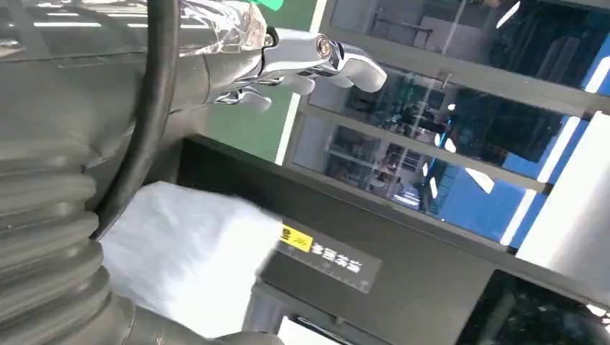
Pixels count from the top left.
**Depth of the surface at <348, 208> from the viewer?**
roughly 367 millimeters

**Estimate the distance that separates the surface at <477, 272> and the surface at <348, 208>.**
roughly 154 millimeters

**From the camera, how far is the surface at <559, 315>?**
roughly 310 millimeters

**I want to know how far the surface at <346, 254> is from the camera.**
roughly 375 millimeters

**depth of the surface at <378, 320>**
roughly 374 millimeters

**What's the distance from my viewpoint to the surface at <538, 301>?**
roughly 314 millimeters

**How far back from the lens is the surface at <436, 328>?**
roughly 352 millimeters

